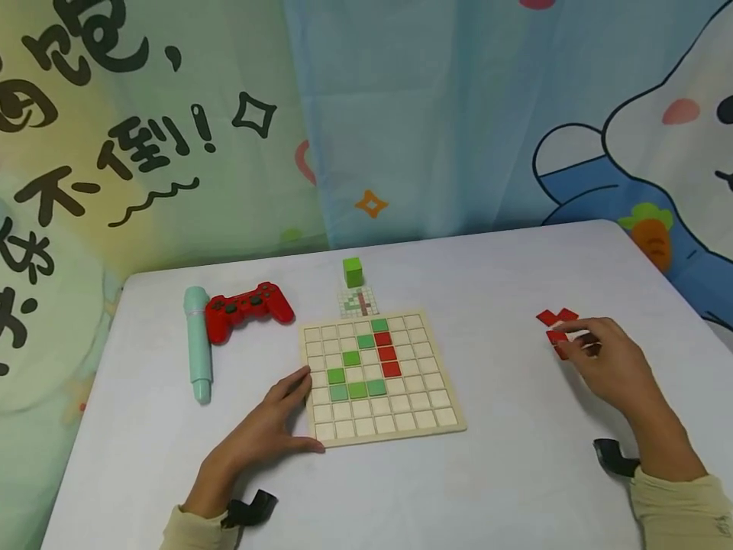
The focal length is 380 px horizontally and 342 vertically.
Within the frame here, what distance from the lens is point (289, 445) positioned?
0.49 m

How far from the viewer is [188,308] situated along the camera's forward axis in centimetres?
63.4

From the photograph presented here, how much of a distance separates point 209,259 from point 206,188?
200 mm

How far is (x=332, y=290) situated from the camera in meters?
0.70

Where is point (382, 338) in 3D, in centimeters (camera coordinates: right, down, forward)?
(2.5, 11.8, 63.8)

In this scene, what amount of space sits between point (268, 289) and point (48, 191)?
0.38 metres

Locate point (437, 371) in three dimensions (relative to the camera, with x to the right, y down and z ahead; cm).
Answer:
(10.6, 16.4, 60.1)

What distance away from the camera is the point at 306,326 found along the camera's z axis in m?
0.65

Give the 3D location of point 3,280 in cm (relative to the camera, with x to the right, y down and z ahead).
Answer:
(-47.1, 0.7, 42.7)

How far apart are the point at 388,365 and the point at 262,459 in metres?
0.24

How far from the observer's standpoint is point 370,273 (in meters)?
0.73

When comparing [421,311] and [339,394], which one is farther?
[421,311]

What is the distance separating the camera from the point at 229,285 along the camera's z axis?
709 mm

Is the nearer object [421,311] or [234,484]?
[234,484]

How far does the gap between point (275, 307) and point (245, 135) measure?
31.5 cm

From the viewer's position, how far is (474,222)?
826 mm

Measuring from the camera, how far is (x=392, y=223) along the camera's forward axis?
778 mm

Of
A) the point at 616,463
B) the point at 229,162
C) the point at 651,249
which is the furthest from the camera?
the point at 651,249

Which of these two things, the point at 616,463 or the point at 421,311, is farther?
the point at 421,311

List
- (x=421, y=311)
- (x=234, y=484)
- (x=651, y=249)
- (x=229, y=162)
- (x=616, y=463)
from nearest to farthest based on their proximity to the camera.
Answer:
1. (x=234, y=484)
2. (x=616, y=463)
3. (x=229, y=162)
4. (x=421, y=311)
5. (x=651, y=249)

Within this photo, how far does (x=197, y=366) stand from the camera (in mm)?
580

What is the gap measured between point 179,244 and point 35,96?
36.1 centimetres

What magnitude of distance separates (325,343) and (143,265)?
0.43 meters
